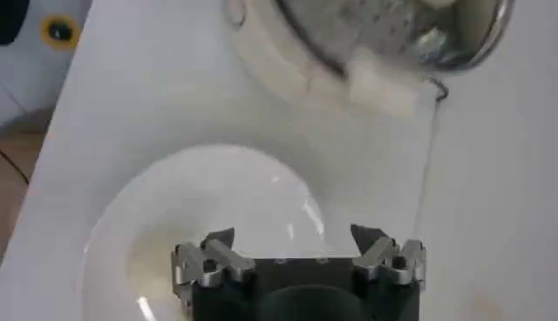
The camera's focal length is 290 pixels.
Query: What distance separates the point at 72,238 from the camera in millimetres? Number only.
Result: 314
Query: What's the range from the camera to the point at 190,180 in millimetres? Number only.
Result: 354
Query: The point at 199,197 is it farther from camera than the point at 40,78? True or false?
Result: false
Query: At what distance from the camera does the point at 232,51 appear in millimetres? Number only.
Result: 398
Query: Where along the depth axis is the point at 491,158, counting from the camera in millimetres? Number only.
Result: 466
Query: How far from the camera would you say the point at 281,232 is in millimetres? Number only.
Result: 415
Query: Tell me the distance between the point at 232,51 and the point at 199,197. [millimetres] Number only.
Result: 207
Query: what's the real distance the point at 190,180 to the point at 491,158
[millimetres] Number only.
Result: 476
